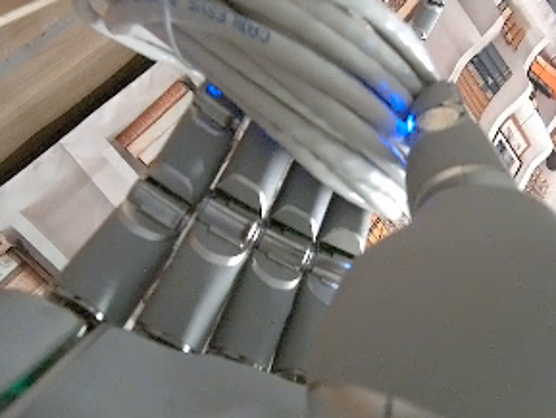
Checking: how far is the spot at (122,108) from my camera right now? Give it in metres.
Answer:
0.656
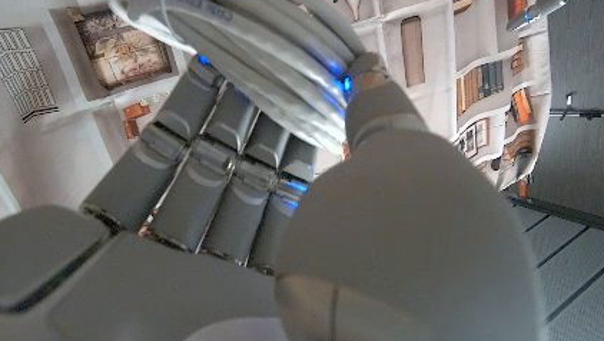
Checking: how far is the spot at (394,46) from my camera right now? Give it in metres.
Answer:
0.840
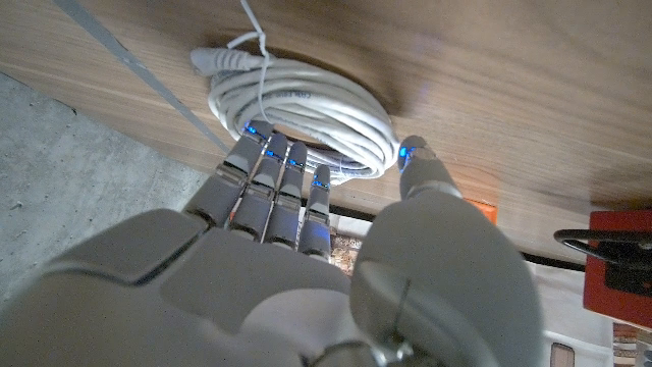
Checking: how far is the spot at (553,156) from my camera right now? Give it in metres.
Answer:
0.153
